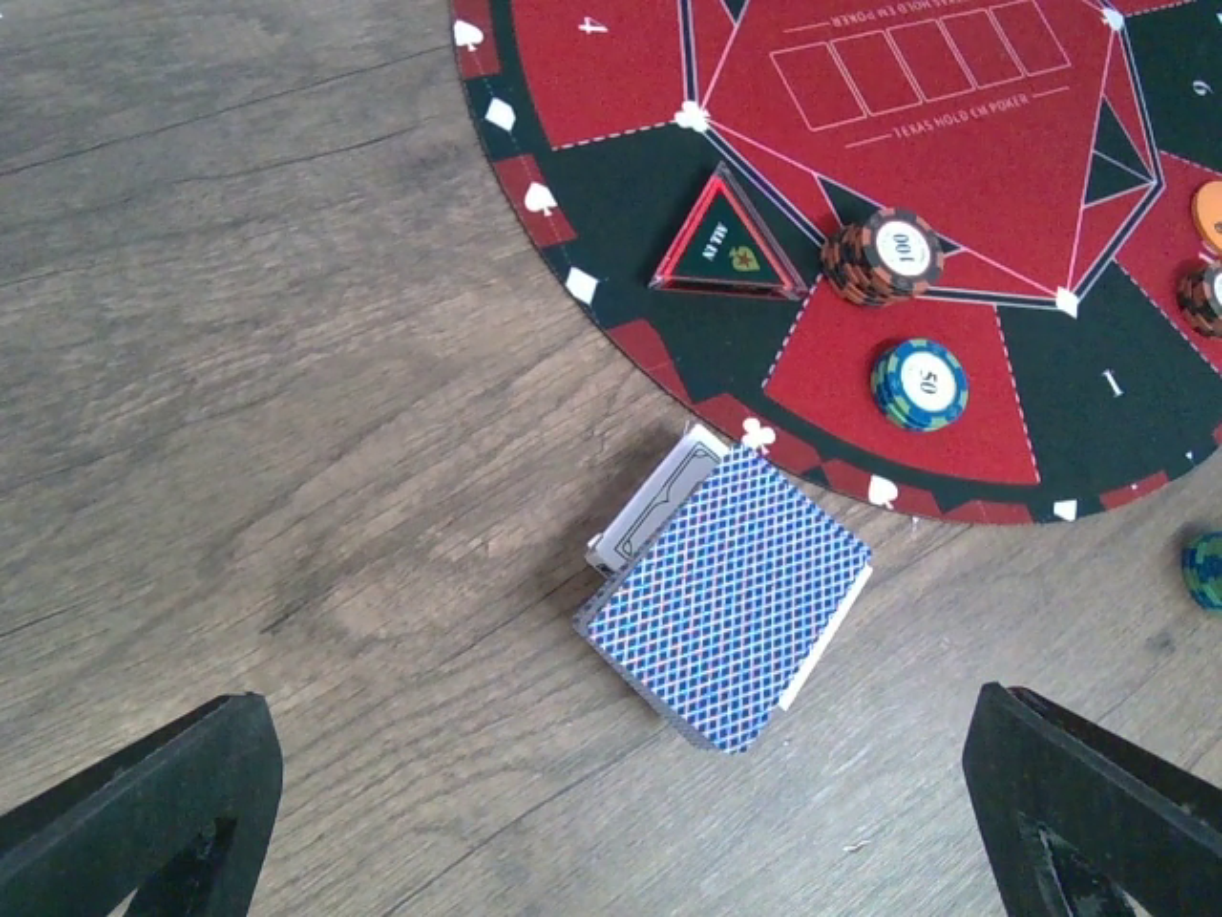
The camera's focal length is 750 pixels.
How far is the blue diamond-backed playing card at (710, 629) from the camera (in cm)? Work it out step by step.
Actual span ≈ 8.9 cm
Edges: (645, 699), (822, 510)
Span in pixels = √((822 − 645)² + (699 − 510)²) = 259 px
Depth = focal length × actual span ÷ span in pixels = 750 × 8.9 ÷ 259 = 25.8 cm
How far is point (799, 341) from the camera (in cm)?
32.4
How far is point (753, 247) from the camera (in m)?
0.33
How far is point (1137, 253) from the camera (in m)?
0.39
